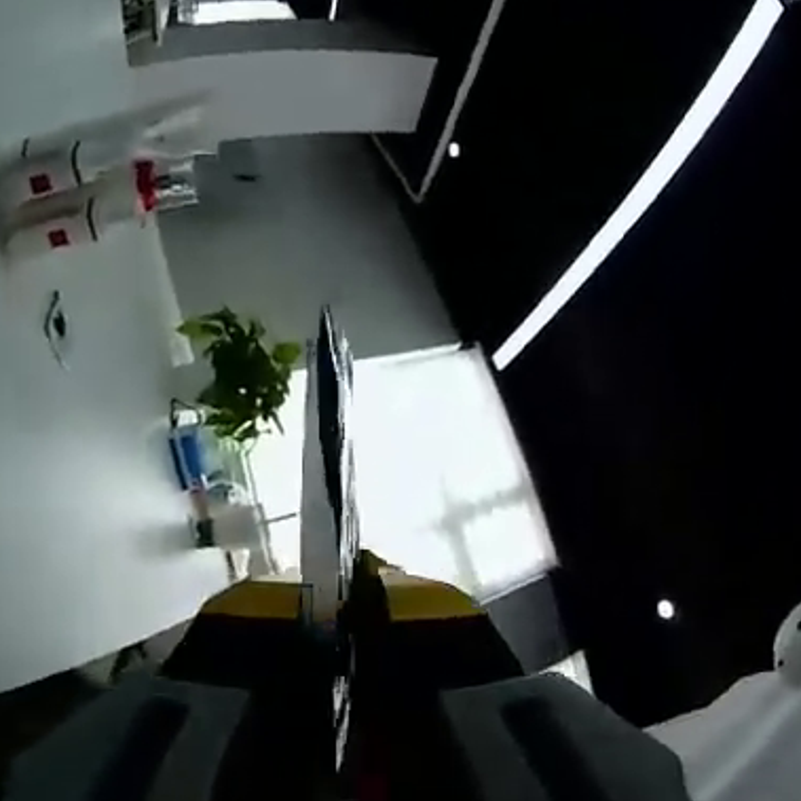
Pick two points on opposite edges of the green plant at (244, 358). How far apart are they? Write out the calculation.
Actual size ≈ 33.3 cm
Endpoints: (232, 312), (263, 424)
Apparent size = √((263 - 232)² + (424 - 312)²) = 116 px
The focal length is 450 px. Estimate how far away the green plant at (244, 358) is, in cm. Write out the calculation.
Depth = focal length × actual size / apparent size = 450 × 33.3 / 116 = 129.2 cm
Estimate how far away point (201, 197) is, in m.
3.152
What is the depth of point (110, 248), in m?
0.651
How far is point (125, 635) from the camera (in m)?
0.352
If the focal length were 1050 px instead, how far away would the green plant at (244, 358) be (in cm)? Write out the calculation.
Depth = focal length × actual size / apparent size = 1050 × 33.3 / 116 = 301.4 cm
